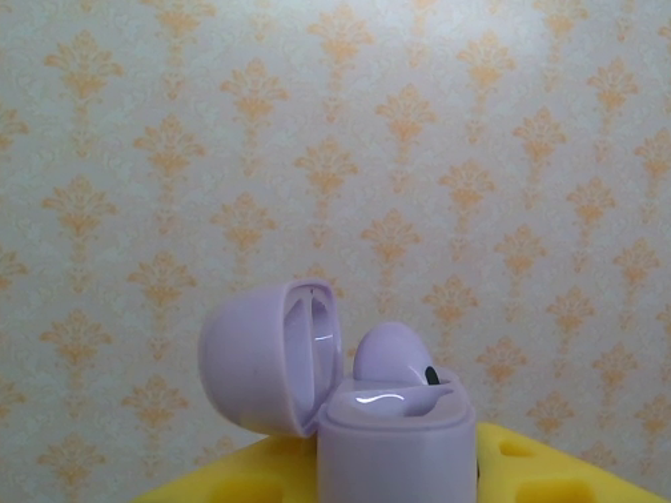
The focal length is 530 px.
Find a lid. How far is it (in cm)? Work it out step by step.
Position in the image: (272, 363)
Endpoints: (264, 288), (277, 433)
Size in the image = sqrt((277 - 264)**2 + (433 - 288)**2) = 146 px
Actual size ~ 2.0 cm
Distance from the camera = focal length * actual size / size in the image = 530 * 2.0 / 146 = 7.3 cm
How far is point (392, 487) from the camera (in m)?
0.060
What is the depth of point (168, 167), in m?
0.476
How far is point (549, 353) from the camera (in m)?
0.590
